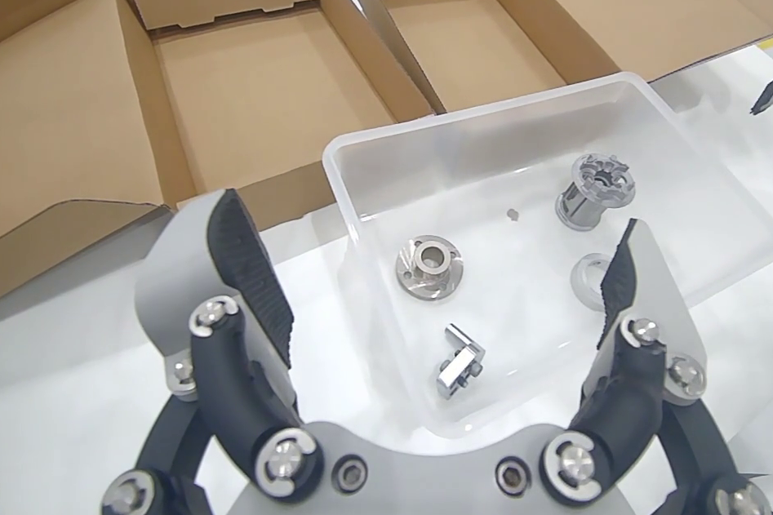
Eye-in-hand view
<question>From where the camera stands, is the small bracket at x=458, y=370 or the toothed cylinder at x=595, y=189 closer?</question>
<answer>the small bracket</answer>
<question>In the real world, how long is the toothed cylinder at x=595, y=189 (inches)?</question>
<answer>3.0 inches</answer>
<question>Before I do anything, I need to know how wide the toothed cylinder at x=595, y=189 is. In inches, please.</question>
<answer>1.9 inches</answer>
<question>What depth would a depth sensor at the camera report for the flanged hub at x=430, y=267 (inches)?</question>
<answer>13.1 inches</answer>
